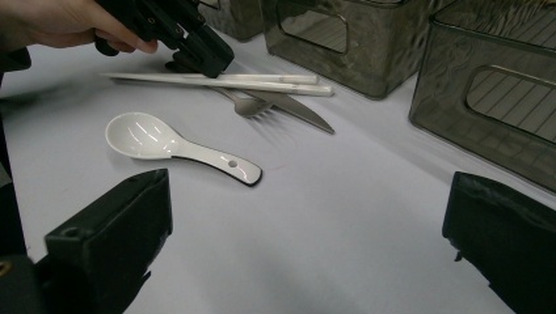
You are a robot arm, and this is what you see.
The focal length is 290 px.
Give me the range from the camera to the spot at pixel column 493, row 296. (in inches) 5.1 inches
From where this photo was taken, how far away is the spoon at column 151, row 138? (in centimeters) 23.5 centimeters
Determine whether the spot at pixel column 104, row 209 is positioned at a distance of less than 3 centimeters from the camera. No
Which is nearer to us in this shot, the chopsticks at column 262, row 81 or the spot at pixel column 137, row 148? The spot at pixel column 137, row 148
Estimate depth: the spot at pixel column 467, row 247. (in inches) 3.1 inches
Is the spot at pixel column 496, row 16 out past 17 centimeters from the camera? Yes
